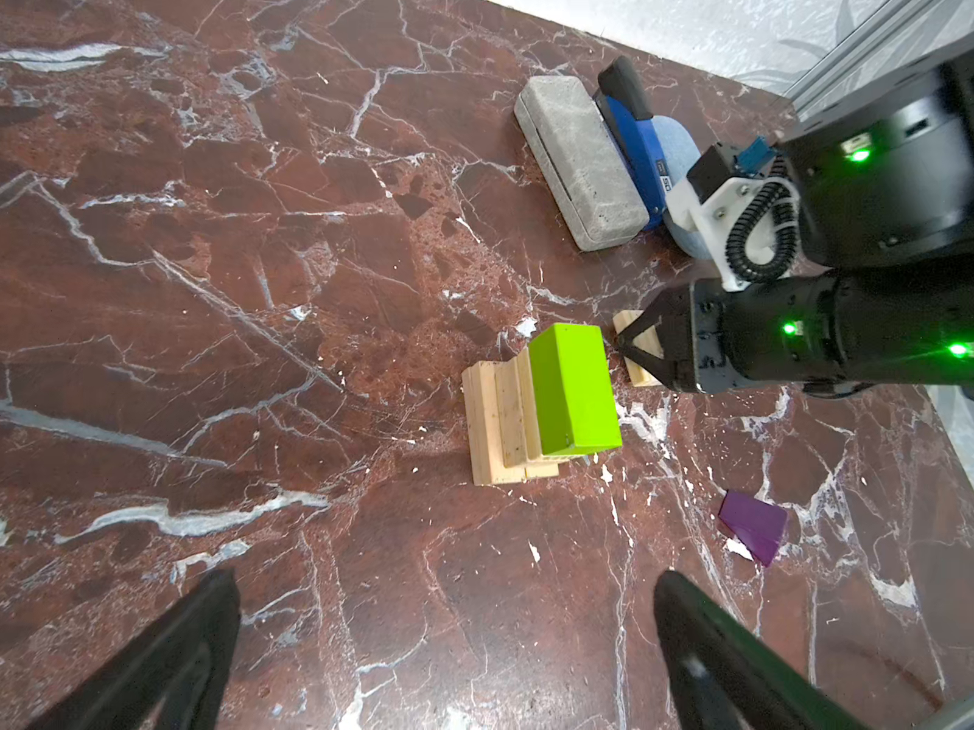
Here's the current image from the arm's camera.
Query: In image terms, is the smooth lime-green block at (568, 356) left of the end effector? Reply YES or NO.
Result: NO.
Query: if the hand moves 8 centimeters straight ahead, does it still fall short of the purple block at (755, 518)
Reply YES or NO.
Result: YES.
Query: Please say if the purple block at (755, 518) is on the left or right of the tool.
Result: My answer: right.
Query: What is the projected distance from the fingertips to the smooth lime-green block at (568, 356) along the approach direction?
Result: Still 12.7 centimeters.
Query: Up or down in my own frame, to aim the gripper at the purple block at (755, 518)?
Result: Shift down.
